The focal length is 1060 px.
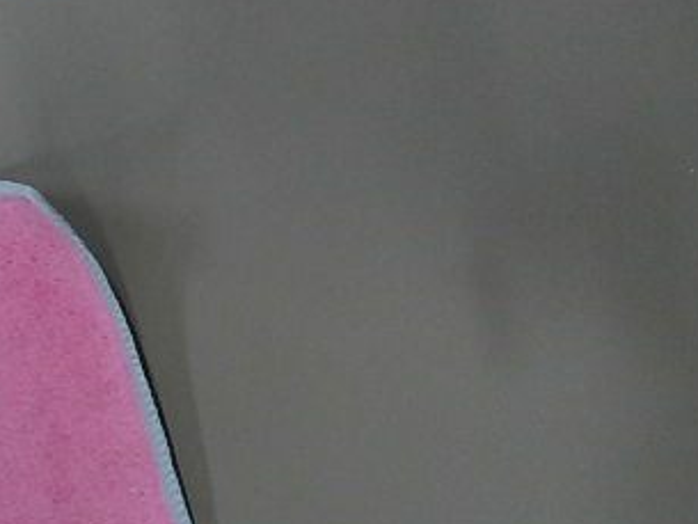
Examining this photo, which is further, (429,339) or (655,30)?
(429,339)

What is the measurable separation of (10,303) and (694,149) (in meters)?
0.197

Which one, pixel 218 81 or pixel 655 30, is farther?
pixel 218 81

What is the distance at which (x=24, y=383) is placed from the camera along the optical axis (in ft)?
1.044

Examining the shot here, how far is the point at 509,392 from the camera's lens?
0.904 feet

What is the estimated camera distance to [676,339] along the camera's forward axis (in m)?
0.262

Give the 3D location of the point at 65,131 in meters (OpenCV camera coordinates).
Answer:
(-0.085, -0.039, 0.308)

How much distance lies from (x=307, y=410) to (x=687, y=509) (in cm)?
9.7

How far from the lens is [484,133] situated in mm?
269

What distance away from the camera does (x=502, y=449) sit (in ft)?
0.913

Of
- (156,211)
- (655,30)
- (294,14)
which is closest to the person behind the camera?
(655,30)

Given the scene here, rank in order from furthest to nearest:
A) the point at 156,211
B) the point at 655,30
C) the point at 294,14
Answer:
1. the point at 156,211
2. the point at 294,14
3. the point at 655,30

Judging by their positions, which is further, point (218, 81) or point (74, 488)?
point (74, 488)

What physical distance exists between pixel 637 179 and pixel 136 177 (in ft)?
0.448

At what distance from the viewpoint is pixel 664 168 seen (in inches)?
10.11

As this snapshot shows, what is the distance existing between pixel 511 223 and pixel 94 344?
12.6cm

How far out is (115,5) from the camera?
29.7cm

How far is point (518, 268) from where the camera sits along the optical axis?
10.66 inches

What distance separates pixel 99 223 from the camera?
12.14 inches

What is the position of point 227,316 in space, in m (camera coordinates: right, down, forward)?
(-0.034, 0.016, 0.299)

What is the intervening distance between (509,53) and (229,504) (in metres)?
0.148

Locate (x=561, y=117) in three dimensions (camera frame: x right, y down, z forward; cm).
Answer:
(5.1, -3.5, 26.2)

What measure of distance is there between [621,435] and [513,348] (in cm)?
3.2
